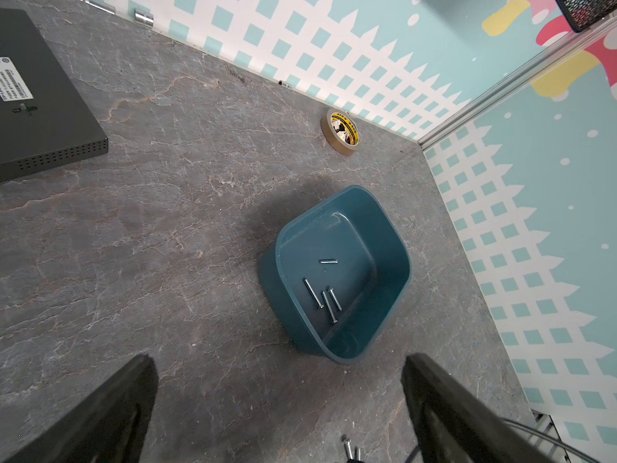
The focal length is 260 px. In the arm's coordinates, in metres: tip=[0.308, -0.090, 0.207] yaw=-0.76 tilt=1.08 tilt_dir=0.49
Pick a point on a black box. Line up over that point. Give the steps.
Black box: at (19, 116)
Where the gripper would land: (169, 378)
Gap right in the picture ≈ -0.171 m
Gap up in the picture ≈ 0.189 m
Picture right, in the arm's axes = (cos(yaw), sin(yaw)) = (cos(-0.76), sin(-0.76)) = (0.725, -0.689)
Picture up, in the arm's axes = (-sin(yaw), cos(yaw)) = (0.689, 0.725)
Move = gap right * picture right + gap up * picture up = -0.171 * (0.725, -0.689) + 0.189 * (0.689, 0.725) = (0.006, 0.255) m
Target = tip + move = (0.308, -0.090) + (0.006, 0.255) = (0.314, 0.165) m
Distance to move = sqrt(0.006^2 + 0.255^2) = 0.255 m
Lined up already (within 0.02 m)? 0.255 >= 0.02, so no
